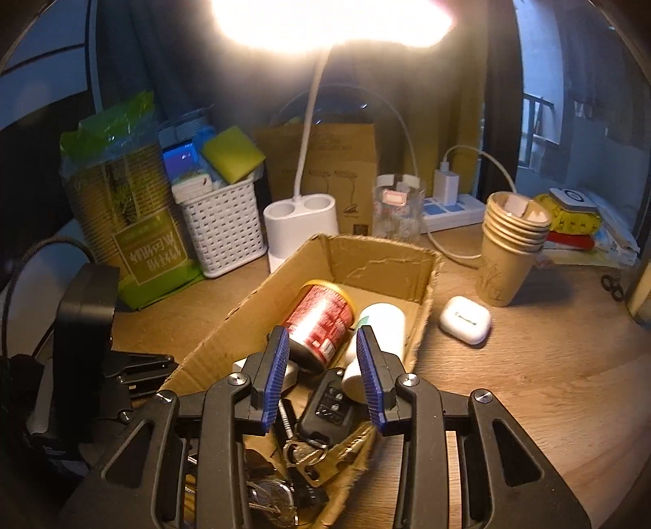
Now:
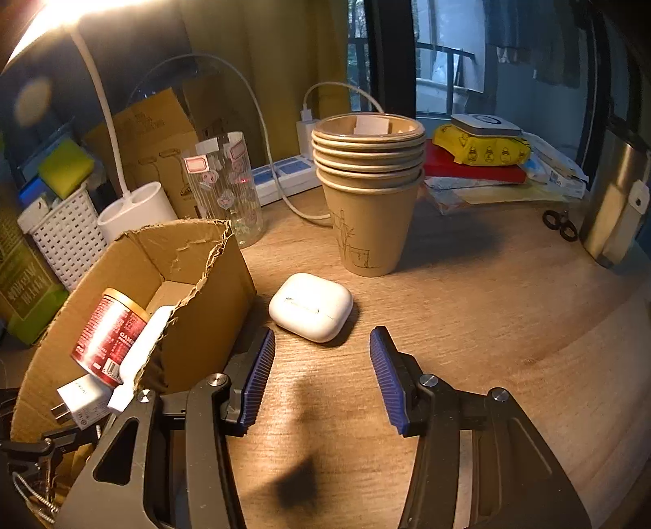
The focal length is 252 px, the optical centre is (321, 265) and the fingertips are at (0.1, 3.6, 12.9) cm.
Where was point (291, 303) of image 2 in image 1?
[458, 316]
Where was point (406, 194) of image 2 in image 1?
[533, 257]
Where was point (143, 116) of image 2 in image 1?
[332, 137]
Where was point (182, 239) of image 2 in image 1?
[381, 254]
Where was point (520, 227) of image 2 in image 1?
[586, 285]
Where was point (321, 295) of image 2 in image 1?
[477, 314]
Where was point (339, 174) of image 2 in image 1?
[503, 237]
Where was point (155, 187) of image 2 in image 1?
[329, 200]
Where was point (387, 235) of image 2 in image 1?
[515, 281]
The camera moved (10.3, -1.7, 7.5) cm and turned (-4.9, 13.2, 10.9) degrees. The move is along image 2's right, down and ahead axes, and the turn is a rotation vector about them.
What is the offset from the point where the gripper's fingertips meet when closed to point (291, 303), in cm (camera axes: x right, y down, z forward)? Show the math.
Same point in image 1: (458, 316)
Lens distortion: too large to triangulate
Depth by eye: about 16.2 cm
Right of the camera = (x - centre x) * depth / focal length = (291 - 321) * 16.2 / 252 = -1.9 cm
Down from the camera = (y - centre y) * depth / focal length = (303 - 265) * 16.2 / 252 = 2.4 cm
Offset = (right, down, depth) - fingertips = (-1.9, 2.4, 16.2) - (0.1, 3.6, 12.9) = (-2.0, -1.2, 3.3) cm
Between the fingers? no
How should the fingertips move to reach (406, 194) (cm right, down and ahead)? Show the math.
Same point in image 1: (533, 257)
Lens distortion: too large to triangulate
Depth by eye: about 14.3 cm
Right of the camera: about 5.2 cm
Down from the camera: about -4.4 cm
Offset = (right, down, depth) - fingertips = (5.2, -4.4, 14.3) - (0.1, 3.6, 12.9) = (5.1, -8.0, 1.4) cm
Between the fingers? no
